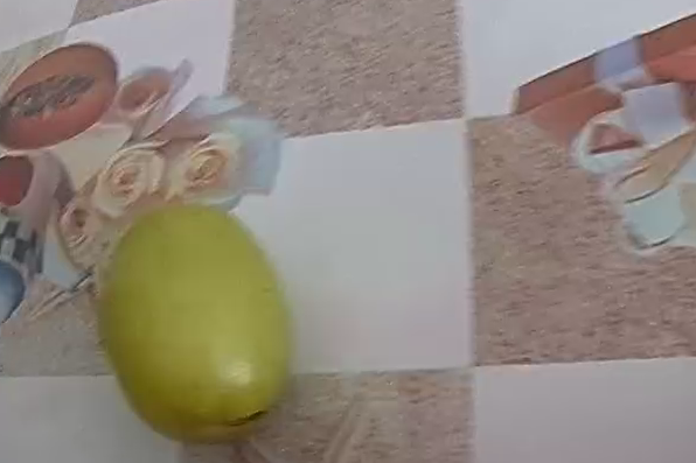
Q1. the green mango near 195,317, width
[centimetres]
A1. Around 4 cm.

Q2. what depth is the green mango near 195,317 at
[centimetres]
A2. Around 13 cm.

